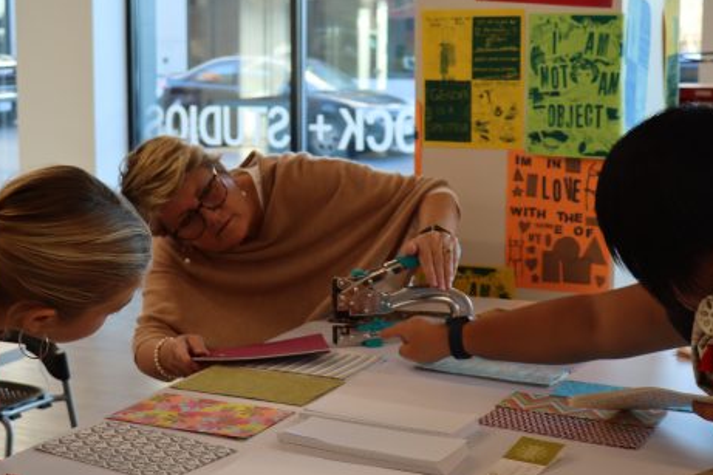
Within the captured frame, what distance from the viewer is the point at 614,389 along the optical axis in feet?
6.61

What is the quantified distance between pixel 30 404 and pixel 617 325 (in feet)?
5.95

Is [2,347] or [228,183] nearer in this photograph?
[228,183]

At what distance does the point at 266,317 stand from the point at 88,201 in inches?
44.5

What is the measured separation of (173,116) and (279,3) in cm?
113

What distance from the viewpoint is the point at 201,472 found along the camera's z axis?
5.23 ft

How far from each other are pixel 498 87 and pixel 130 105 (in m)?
5.83

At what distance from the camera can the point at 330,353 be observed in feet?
7.47

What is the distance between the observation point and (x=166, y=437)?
1.74 m

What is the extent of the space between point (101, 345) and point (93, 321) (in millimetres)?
3973

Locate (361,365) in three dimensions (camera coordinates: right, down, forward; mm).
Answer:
(8, 236, 2189)

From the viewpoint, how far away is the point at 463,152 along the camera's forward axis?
282 cm

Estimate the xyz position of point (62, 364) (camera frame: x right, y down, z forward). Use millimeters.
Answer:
(-800, 346, 3185)

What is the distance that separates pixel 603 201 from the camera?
1.50 meters

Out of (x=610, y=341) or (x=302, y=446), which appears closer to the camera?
(x=302, y=446)

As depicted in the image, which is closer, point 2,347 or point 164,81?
point 2,347

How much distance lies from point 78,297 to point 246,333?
107 centimetres

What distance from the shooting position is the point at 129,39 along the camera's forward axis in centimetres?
813

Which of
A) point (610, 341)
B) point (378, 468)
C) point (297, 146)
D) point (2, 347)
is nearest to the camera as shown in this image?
point (378, 468)

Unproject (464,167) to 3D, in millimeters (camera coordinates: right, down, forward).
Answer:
(256, -166, 2827)

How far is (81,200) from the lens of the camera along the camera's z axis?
1.58 m

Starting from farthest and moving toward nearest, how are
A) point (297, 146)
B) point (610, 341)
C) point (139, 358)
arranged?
point (297, 146) → point (139, 358) → point (610, 341)

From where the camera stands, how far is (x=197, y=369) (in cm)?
222
